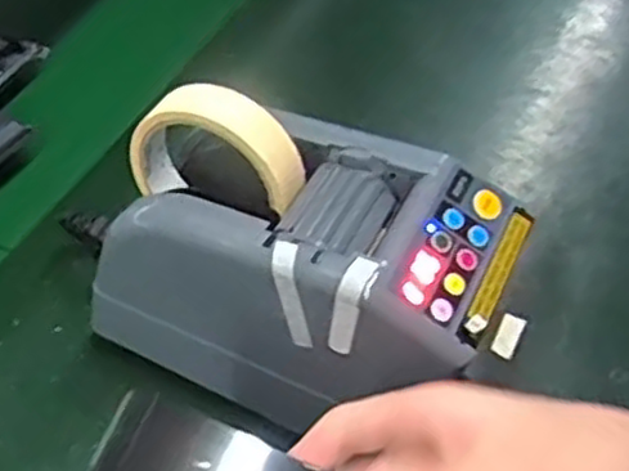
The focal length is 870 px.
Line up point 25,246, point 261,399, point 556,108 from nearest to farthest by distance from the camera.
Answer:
point 261,399 < point 25,246 < point 556,108

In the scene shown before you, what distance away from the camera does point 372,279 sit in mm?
400

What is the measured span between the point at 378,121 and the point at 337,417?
38.0cm

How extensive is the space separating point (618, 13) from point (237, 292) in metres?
0.520

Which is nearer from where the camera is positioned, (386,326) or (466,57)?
(386,326)

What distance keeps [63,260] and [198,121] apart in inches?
7.00

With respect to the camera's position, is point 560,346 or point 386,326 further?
point 560,346

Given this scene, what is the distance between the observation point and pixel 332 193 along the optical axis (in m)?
0.449

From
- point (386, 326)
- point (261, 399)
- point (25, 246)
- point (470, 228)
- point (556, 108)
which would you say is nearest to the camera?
point (386, 326)

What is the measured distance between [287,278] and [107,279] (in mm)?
127

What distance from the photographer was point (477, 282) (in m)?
0.416

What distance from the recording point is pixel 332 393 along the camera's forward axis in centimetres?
44.7

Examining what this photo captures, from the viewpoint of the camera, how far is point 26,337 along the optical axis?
51.4cm

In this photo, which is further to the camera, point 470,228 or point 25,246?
point 25,246

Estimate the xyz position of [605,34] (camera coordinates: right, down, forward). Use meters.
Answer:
(0.232, -0.165, 0.771)

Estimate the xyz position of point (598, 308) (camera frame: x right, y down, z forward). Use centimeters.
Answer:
(16.9, 4.5, 57.6)

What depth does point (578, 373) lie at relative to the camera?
53.3 cm

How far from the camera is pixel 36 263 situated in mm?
544

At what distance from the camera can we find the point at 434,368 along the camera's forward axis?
15.62 inches

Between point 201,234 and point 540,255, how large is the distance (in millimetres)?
272

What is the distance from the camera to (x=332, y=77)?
69.6cm

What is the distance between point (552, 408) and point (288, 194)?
6.45 inches

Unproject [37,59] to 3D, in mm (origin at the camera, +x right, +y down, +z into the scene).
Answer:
(-227, -145, 690)
